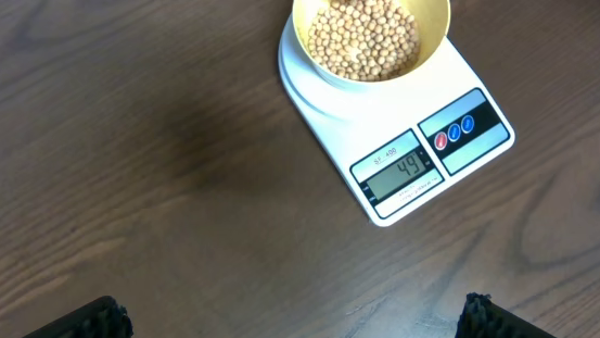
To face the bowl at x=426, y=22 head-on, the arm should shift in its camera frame up.
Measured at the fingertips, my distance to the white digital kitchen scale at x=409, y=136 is 25.5 centimeters.
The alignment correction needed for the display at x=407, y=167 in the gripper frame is 9.9 centimeters to the right and 4.2 centimeters down.
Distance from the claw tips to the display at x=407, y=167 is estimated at 24.5 centimeters.
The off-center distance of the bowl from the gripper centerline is 10.9 centimeters to the right.
